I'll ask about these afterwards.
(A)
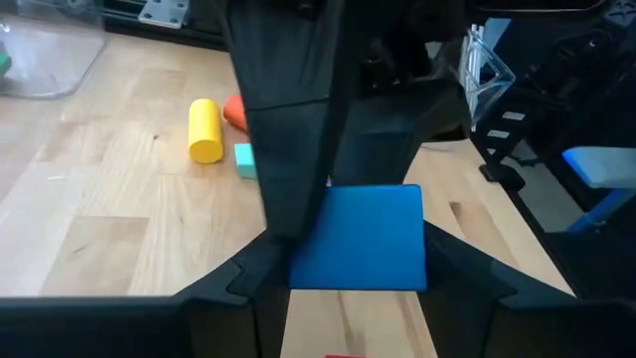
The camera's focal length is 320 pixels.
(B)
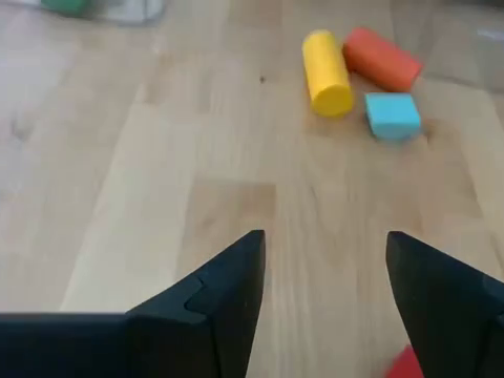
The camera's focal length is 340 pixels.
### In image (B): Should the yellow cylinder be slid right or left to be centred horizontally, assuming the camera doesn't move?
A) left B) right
A) left

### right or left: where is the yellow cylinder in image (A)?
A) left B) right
A) left

